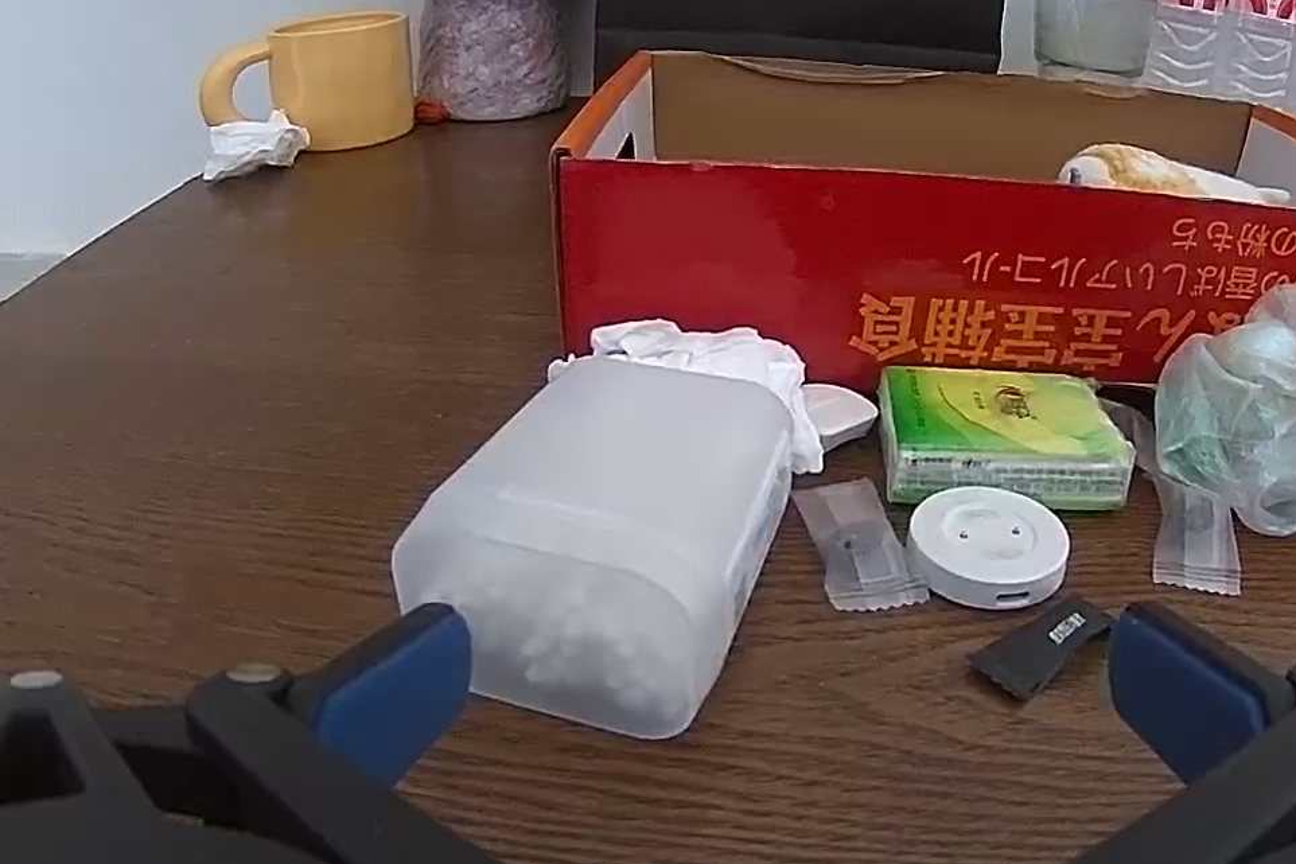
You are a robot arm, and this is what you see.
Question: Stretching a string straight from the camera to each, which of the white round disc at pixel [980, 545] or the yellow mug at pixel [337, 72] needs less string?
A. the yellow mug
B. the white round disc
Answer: B

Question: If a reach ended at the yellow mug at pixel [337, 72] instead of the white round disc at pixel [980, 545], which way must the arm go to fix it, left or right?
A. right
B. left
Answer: A

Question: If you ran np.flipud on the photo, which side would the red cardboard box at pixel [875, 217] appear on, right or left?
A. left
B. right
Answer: B

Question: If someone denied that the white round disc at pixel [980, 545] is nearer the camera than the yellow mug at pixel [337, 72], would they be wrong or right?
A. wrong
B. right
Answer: A

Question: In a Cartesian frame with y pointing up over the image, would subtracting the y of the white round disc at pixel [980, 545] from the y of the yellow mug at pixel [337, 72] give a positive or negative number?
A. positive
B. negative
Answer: A

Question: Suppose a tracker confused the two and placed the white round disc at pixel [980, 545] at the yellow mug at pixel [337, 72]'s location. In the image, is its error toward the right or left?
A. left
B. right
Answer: A

